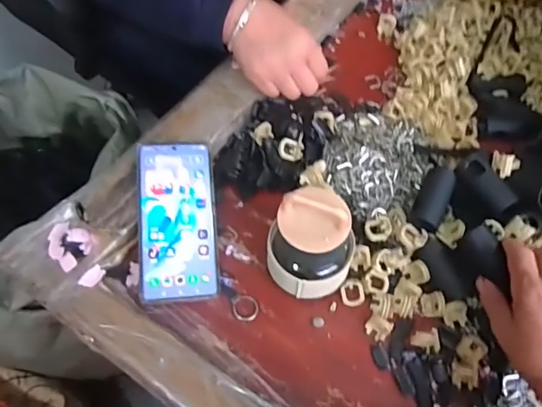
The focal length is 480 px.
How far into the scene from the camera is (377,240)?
476mm

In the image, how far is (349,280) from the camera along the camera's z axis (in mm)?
469

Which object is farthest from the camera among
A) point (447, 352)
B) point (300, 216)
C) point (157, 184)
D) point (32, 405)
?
point (32, 405)

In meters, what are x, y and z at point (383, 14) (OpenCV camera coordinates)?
(0.155, -0.261, 0.661)

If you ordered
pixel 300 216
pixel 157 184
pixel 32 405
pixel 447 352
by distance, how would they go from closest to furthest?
pixel 300 216
pixel 447 352
pixel 157 184
pixel 32 405

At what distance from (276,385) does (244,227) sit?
163 millimetres

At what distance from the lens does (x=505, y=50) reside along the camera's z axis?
57.5 centimetres

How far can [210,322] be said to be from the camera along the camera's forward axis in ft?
1.51

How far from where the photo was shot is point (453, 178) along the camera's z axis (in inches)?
18.52

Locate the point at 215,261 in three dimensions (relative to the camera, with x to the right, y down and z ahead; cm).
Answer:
(-5.5, 5.8, 47.5)

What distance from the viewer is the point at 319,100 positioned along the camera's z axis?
577mm

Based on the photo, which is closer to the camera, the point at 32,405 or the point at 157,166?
the point at 157,166

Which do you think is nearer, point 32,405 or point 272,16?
point 272,16

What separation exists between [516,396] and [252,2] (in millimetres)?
455

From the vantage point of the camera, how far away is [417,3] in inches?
25.88

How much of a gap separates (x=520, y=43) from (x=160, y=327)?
535mm

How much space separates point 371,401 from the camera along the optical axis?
1.394 ft

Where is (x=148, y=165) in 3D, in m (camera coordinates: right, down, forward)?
(-0.126, -0.039, 0.491)

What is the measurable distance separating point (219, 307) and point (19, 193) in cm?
60.8

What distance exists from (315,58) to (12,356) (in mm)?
664

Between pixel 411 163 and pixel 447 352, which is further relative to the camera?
pixel 411 163

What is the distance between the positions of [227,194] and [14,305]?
327 mm

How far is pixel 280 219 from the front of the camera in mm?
394
